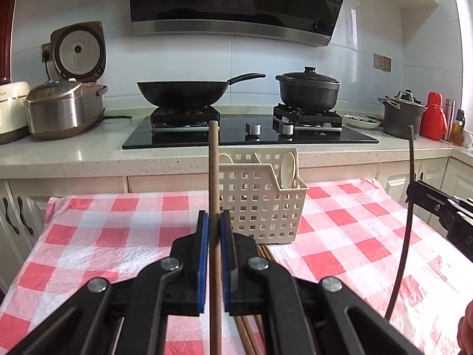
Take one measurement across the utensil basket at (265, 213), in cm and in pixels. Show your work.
Real size ~ 16.2 cm
Edges: (263, 147), (263, 243)
Size in the image = 243 - 147 = 96 px
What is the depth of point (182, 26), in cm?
85.9
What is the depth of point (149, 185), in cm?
54.1
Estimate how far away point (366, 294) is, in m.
0.246
